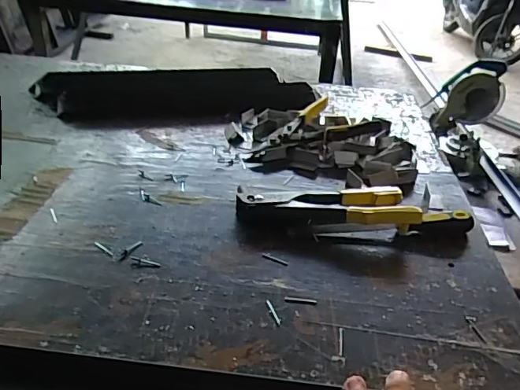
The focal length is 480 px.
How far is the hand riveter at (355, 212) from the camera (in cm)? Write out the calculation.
Opposite edges: (236, 212), (469, 212)
Physical size ≈ 32.8 cm
Apparent size = 469 - 236 = 233 px
Distance = focal length · physical size / apparent size = 480 · 32.8 / 233 = 67.6 cm
